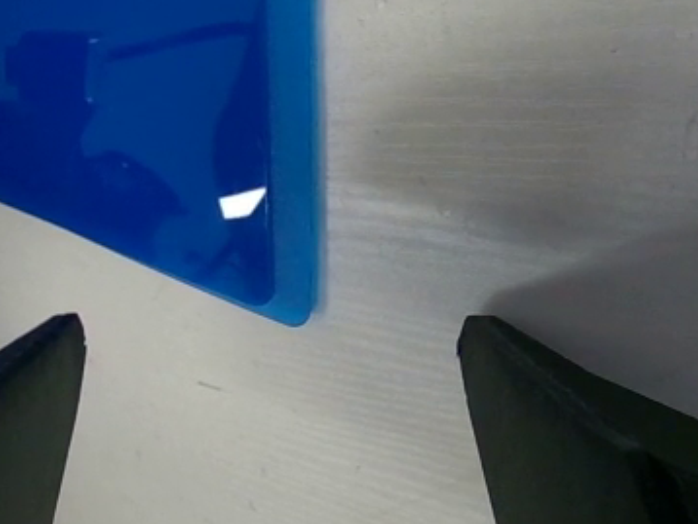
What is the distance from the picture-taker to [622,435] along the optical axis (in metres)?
0.090

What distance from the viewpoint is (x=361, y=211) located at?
0.516ft

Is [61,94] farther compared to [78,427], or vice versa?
[78,427]

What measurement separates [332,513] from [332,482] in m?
0.012

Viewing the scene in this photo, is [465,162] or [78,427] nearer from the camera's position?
[465,162]

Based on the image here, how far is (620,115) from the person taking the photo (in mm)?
119

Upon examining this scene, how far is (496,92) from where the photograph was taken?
12.8 cm

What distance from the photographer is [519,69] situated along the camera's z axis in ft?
0.407

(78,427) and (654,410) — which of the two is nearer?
(654,410)

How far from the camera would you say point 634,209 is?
12.5 centimetres

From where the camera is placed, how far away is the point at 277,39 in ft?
0.483

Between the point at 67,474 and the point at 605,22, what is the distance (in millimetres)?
283

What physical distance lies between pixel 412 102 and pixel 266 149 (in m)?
0.038

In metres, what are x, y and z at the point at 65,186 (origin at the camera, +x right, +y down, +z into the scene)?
(-0.081, -0.022, 0.212)

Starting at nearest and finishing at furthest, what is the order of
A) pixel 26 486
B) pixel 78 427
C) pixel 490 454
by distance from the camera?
pixel 26 486 < pixel 490 454 < pixel 78 427

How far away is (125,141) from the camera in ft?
0.617

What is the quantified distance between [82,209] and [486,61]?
0.430 feet

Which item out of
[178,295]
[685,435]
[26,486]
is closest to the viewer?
[685,435]

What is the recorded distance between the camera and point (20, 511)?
112mm

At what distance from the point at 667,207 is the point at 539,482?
46 mm

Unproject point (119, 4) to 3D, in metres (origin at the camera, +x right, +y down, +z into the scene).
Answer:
(-0.052, -0.058, 0.167)

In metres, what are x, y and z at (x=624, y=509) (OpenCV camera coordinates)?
(0.029, 0.026, 0.086)

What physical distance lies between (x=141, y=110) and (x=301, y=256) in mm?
53
